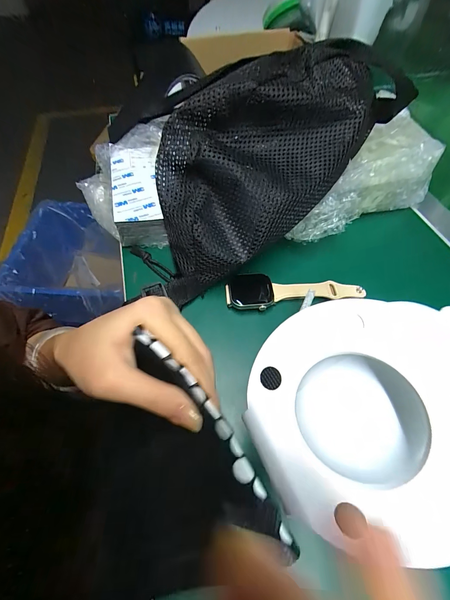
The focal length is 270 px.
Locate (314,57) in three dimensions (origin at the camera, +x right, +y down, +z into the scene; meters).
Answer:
(0.077, -0.208, 0.232)

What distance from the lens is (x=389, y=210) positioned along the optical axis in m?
0.324

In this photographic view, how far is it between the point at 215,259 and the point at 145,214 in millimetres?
94

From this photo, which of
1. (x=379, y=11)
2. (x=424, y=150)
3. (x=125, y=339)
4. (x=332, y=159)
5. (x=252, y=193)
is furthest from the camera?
(x=379, y=11)

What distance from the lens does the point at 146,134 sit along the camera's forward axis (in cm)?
31.9

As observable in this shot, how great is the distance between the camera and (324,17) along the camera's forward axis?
0.405m

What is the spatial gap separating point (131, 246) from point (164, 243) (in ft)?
0.116

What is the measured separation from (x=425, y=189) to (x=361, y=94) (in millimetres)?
152

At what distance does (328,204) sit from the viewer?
0.278 metres

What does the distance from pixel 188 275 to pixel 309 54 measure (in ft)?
0.707

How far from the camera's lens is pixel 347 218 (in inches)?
10.24

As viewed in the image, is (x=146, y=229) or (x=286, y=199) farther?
(x=146, y=229)

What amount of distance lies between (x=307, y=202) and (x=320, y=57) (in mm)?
124

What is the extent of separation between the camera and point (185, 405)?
13.6 cm

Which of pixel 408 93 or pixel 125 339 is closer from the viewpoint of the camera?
pixel 125 339

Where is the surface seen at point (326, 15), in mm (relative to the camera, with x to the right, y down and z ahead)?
(150, -423, 403)

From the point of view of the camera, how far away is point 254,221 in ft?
0.732

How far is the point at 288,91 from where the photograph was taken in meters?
0.212

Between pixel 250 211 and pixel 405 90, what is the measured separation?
218 millimetres

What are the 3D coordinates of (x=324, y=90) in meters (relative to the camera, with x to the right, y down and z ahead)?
(0.085, -0.178, 0.230)

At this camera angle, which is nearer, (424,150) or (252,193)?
(252,193)

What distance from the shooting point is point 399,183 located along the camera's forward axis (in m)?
0.291

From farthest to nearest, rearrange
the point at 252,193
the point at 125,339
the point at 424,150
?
the point at 424,150 → the point at 252,193 → the point at 125,339
